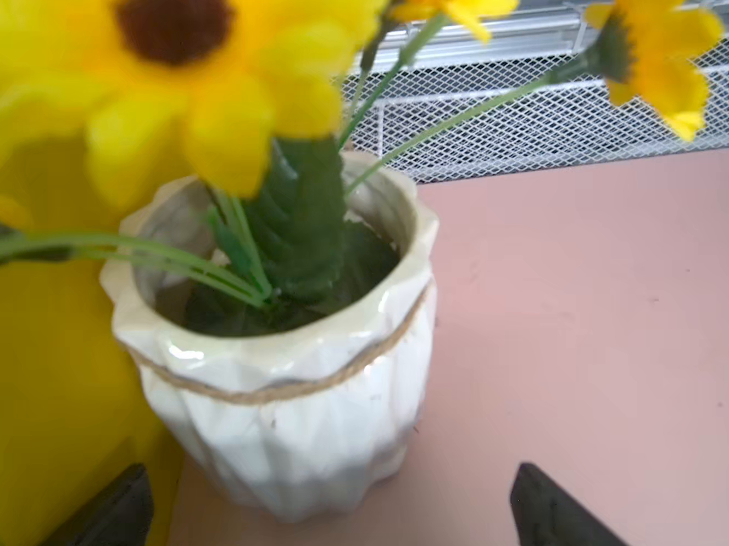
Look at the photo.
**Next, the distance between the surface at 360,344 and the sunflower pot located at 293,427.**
23 mm.

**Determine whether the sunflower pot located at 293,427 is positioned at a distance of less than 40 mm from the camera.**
No.

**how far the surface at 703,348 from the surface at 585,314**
42 mm.

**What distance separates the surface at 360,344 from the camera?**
76 mm.

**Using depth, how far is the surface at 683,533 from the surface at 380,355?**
111 mm.

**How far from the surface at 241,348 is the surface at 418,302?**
42 mm.

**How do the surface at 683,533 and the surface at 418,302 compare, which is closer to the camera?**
The surface at 418,302.

